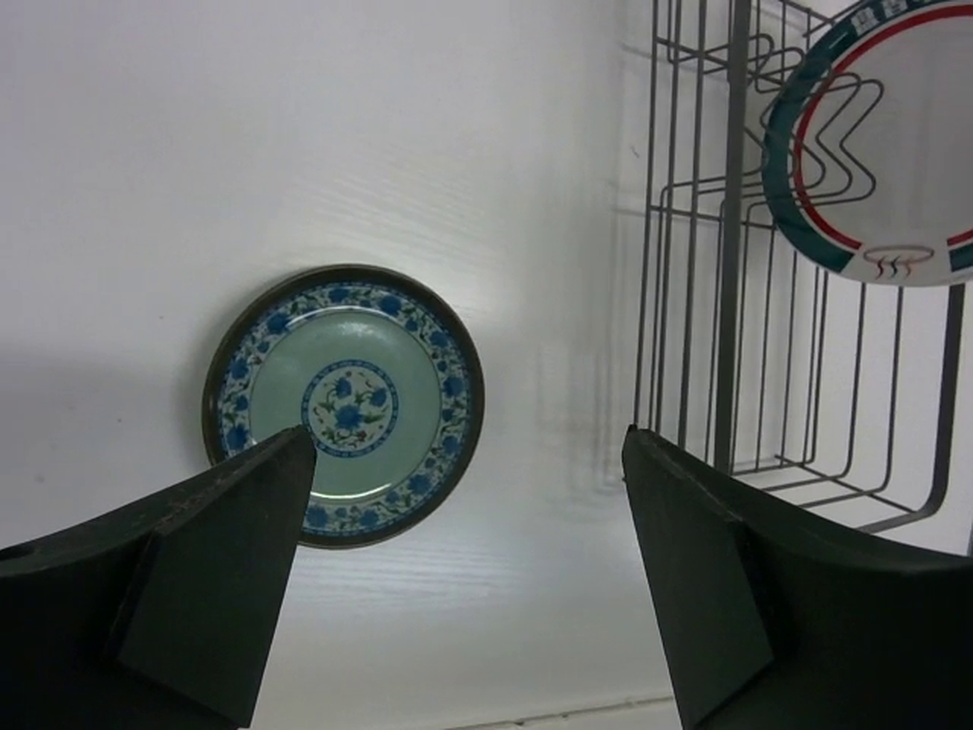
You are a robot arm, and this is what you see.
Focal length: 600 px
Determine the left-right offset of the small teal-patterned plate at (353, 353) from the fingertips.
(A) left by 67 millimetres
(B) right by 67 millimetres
A
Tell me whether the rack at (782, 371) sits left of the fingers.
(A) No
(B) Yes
A
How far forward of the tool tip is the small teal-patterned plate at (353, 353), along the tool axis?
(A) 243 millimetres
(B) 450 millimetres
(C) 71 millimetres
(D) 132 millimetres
D
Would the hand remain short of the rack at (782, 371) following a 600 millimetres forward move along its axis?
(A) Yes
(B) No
B
